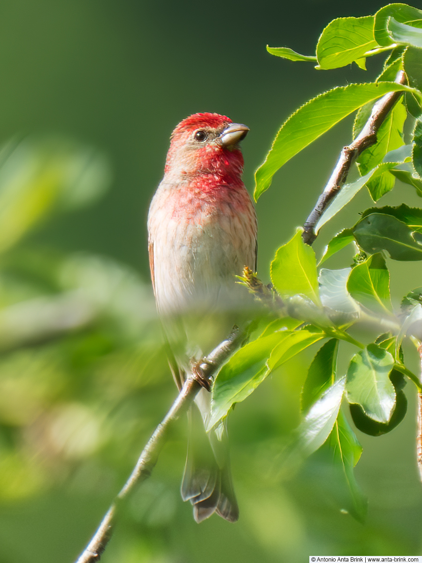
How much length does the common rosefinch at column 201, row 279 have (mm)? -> 138 millimetres
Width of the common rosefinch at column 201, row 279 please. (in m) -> 0.035 metres
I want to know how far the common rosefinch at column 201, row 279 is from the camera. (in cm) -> 35.2 centimetres
